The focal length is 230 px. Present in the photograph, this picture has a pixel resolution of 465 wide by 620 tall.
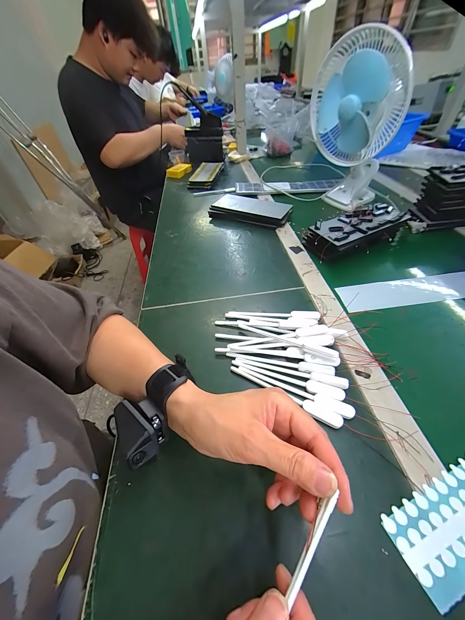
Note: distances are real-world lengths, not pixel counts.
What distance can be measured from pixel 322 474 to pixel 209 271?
15.26 inches

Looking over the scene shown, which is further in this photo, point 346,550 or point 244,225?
point 244,225

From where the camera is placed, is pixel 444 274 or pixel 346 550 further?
pixel 444 274

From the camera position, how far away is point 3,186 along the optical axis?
1.476 m

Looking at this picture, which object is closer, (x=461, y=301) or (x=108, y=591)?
(x=108, y=591)

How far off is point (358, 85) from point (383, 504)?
0.764 metres

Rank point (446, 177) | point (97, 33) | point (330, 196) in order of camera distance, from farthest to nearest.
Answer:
point (97, 33), point (330, 196), point (446, 177)

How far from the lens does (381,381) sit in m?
0.295

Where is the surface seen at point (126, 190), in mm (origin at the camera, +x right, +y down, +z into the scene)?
(-514, -575, 1121)

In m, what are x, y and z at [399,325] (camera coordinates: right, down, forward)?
(0.256, 0.023, 0.356)

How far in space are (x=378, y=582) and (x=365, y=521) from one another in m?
0.036

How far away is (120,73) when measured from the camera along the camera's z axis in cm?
91.9

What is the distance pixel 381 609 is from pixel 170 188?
935 mm

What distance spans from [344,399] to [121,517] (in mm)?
263

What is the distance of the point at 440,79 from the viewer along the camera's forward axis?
99.1 centimetres

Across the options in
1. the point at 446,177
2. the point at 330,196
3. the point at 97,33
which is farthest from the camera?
the point at 97,33

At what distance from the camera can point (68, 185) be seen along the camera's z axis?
5.337 ft

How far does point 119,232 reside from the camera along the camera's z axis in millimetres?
1946

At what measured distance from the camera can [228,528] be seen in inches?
8.60

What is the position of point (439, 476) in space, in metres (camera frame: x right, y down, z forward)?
(0.204, 0.164, 0.228)

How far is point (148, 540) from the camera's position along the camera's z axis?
0.210 m

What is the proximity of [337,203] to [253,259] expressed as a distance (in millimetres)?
327

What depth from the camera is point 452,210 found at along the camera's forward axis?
0.492m
